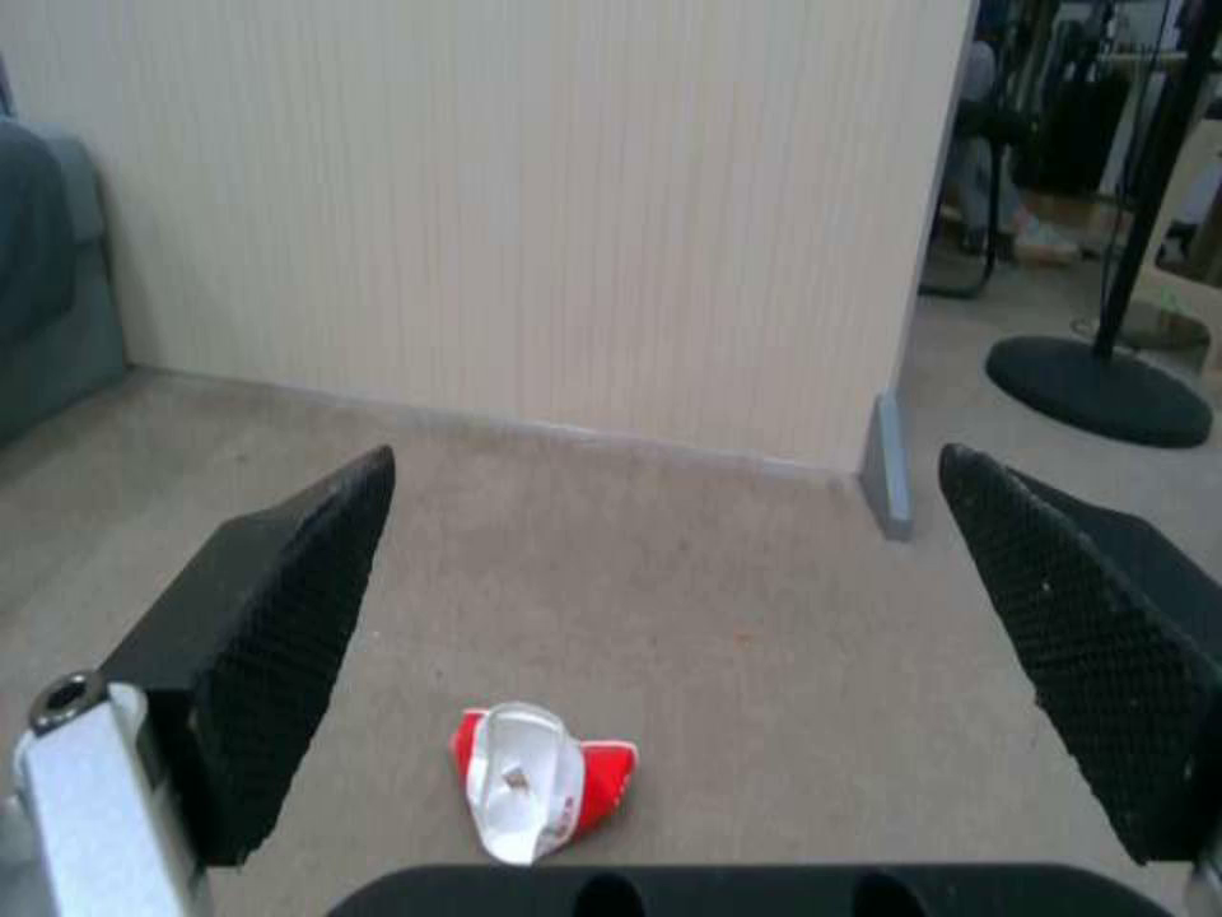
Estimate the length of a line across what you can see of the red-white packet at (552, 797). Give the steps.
Physical span ≈ 13.6 cm
Opposite edges: (454, 758), (608, 819)
Apparent span = √((608 − 454)² + (819 − 758)²) = 166 px
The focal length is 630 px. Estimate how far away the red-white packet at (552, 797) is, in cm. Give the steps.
Depth = focal length × physical span ÷ apparent span = 630 × 13.6 ÷ 166 = 51.6 cm
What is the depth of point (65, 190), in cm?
91.0
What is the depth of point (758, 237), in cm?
88.3
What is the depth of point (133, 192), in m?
0.98
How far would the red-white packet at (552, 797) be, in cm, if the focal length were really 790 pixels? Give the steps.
Depth = focal length × physical span ÷ apparent span = 790 × 13.6 ÷ 166 = 64.7 cm
